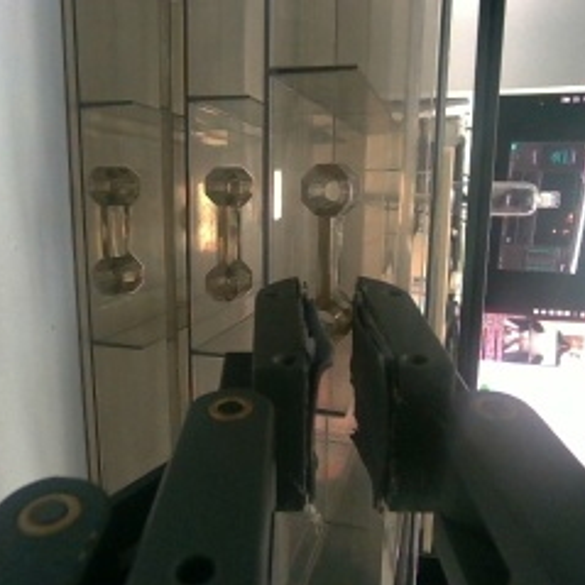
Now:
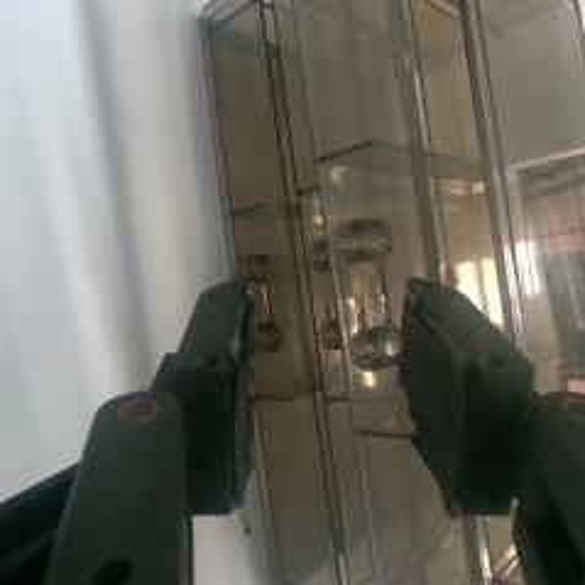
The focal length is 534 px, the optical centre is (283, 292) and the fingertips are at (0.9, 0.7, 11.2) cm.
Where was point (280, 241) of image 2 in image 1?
[154, 154]
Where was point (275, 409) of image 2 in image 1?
[120, 357]
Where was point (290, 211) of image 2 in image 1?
[172, 120]
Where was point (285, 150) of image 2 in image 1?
[176, 39]
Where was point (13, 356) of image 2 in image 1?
out of view
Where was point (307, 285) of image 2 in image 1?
[183, 212]
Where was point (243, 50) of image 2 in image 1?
out of view
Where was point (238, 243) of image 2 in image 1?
[85, 146]
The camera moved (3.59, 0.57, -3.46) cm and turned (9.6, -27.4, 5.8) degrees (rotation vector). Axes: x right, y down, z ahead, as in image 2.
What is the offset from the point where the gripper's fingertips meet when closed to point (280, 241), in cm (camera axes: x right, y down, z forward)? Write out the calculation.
In image 1: (154, 154)
Lens distortion: small
Corrected for the turn = (154, 154) rotated by (-9.6, 27.4, -5.8) degrees = (406, 248)
Disparity in x = 406 - 280 = 126 px
Pixels from centre = 406 - 283 = 123 px
Depth = (focal length · move right - pixels from centre · move ahead) / disparity = (534 · 3.59 - 123 · (-3.46)) / 126 = (1917.06 - (-425.58)) / 126 = 2342.64 / 126 = 18.6 cm
Right of the camera = (x - centre x) · depth / focal length = (280 - 283) · 18.6 / 534 = -0.1 cm
Down from the camera = (y - centre y) · depth / focal length = (241 - 292) · 18.6 / 534 = -1.8 cm
From the fingertips = (right, down, depth) - fingertips = (-0.1, -1.8, 18.6) - (0.9, 0.7, 11.2) = (-1.0, -2.5, 7.4) cm
Between the fingers? no
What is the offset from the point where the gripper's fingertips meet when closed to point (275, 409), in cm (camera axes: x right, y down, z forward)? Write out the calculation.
In image 1: (120, 357)
Lens distortion: small
Corrected for the turn = (120, 357) rotated by (-9.6, 27.4, -5.8) degrees = (393, 453)
Disparity in x = 393 - 275 = 118 px
Pixels from centre = 393 - 283 = 110 px
Depth = (focal length · move right - pixels from centre · move ahead) / disparity = (534 · 3.59 - 110 · (-3.46)) / 118 = (1917.06 - (-380.6)) / 118 = 2297.66 / 118 = 19.5 cm
Right of the camera = (x - centre x) · depth / focal length = (275 - 283) · 19.5 / 534 = -0.3 cm
Down from the camera = (y - centre y) · depth / focal length = (409 - 292) · 19.5 / 534 = 4.3 cm
From the fingertips = (right, down, depth) - fingertips = (-0.3, 4.3, 19.5) - (0.9, 0.7, 11.2) = (-1.2, 3.6, 8.3) cm
Between the fingers? no
